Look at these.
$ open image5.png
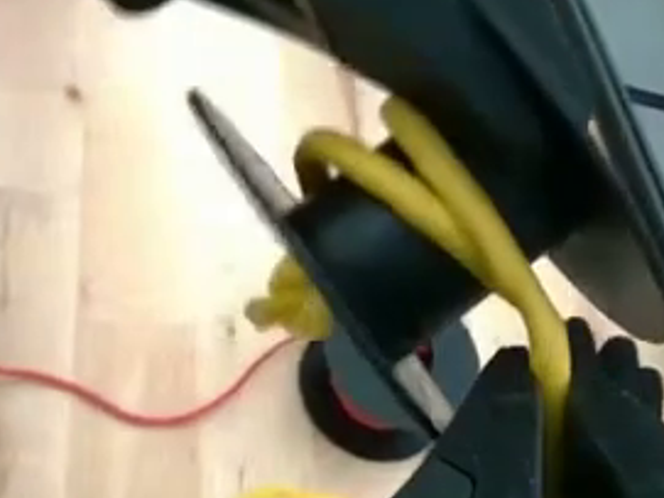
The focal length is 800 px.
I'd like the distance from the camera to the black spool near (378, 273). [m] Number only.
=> 0.103
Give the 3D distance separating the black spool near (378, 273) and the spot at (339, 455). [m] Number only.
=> 0.231
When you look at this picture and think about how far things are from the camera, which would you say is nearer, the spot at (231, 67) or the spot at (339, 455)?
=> spot at (339, 455)
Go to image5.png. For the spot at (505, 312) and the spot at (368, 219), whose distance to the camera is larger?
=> spot at (505, 312)
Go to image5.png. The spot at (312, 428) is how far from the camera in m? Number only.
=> 0.322
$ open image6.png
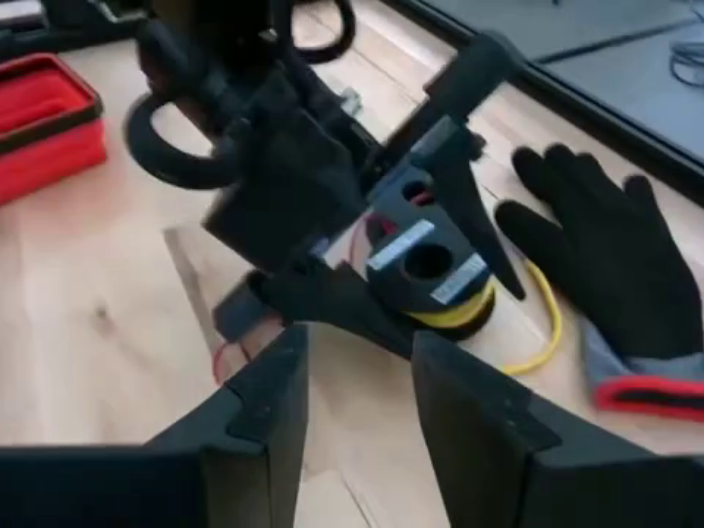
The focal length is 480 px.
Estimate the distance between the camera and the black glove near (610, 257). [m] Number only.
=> 0.304
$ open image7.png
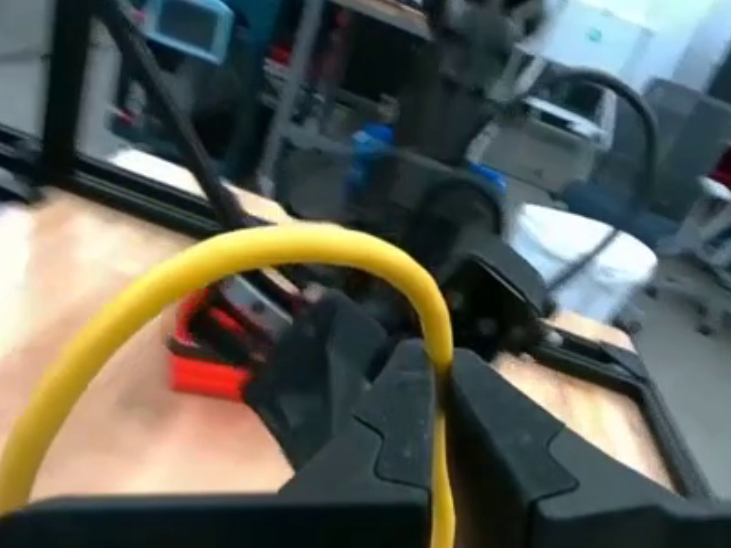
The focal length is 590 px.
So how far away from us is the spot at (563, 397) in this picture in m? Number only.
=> 0.642
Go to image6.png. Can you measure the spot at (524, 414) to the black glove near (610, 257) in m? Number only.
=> 0.272
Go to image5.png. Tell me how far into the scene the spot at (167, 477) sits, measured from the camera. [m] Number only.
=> 0.294
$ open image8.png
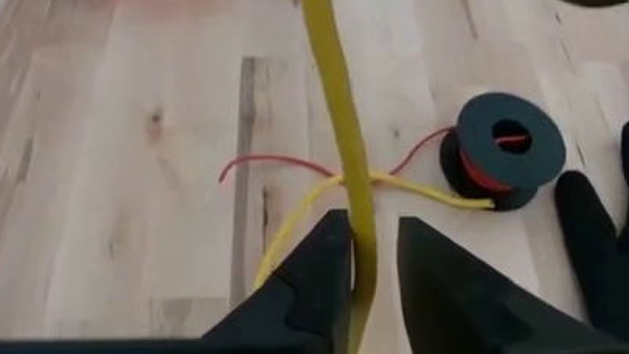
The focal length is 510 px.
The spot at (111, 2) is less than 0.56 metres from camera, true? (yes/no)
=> yes
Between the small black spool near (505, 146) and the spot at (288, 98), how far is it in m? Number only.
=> 0.141
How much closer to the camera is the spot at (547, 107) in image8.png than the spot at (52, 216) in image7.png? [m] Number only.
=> 0.270
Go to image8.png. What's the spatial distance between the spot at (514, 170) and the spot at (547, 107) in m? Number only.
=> 0.099
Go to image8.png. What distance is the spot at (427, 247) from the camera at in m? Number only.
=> 0.087
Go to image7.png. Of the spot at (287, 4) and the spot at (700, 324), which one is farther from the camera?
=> spot at (700, 324)
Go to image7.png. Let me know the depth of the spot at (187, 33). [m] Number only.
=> 2.303
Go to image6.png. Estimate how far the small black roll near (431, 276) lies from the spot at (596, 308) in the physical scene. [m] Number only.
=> 0.123
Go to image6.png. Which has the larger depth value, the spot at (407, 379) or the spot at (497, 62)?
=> spot at (407, 379)
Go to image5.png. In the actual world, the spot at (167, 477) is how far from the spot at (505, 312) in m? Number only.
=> 0.182
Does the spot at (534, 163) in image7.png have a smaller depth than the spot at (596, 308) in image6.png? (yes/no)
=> no
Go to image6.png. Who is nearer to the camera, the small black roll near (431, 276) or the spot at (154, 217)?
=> small black roll near (431, 276)
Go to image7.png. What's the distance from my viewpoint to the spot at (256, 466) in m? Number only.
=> 0.427
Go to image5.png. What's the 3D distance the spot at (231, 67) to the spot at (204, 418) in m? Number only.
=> 0.194
